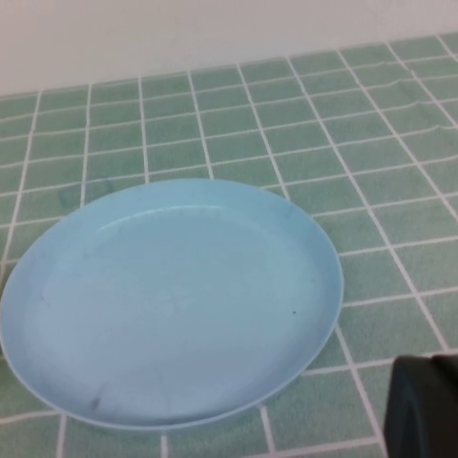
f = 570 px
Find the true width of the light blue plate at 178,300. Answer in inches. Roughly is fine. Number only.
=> 7
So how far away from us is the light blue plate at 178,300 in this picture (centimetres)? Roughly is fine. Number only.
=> 33
